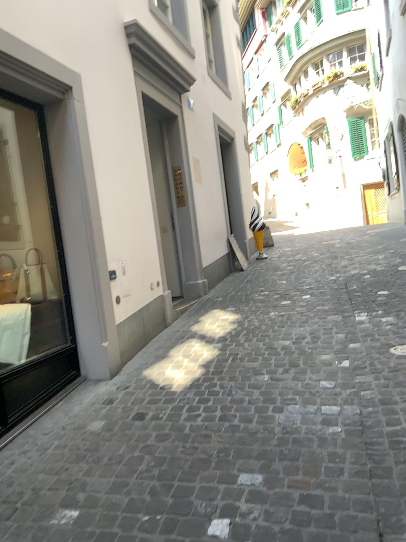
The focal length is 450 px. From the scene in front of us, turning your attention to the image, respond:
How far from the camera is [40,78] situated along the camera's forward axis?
9.77ft

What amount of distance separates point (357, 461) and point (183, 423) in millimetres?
957

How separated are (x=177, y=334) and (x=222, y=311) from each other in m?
0.80

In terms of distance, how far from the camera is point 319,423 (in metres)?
2.36

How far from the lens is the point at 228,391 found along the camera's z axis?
287 cm

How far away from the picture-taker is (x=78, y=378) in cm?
338

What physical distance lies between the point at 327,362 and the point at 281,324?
40.5 inches

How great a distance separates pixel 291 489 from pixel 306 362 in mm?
1339

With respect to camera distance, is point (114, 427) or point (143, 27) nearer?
point (114, 427)

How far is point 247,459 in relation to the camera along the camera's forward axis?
2.14 m

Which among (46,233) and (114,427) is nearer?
(114,427)

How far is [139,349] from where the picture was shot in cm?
394

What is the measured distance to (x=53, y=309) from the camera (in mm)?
3324

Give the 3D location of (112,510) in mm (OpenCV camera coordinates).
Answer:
(-387, 1015, 1905)

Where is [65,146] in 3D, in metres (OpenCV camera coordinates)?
(-1.02, -0.91, 3.32)

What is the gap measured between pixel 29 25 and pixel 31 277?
1.74 m

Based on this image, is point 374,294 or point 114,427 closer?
point 114,427

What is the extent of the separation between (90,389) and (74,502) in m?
1.22

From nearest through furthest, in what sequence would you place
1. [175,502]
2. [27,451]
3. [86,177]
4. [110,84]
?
1. [175,502]
2. [27,451]
3. [86,177]
4. [110,84]

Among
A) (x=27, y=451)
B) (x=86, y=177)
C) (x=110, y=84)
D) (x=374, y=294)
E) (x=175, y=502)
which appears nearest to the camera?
(x=175, y=502)

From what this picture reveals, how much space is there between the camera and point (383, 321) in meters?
3.68

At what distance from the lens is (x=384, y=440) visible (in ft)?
7.05

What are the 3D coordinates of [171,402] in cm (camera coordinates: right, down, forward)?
(-20, 83, 282)
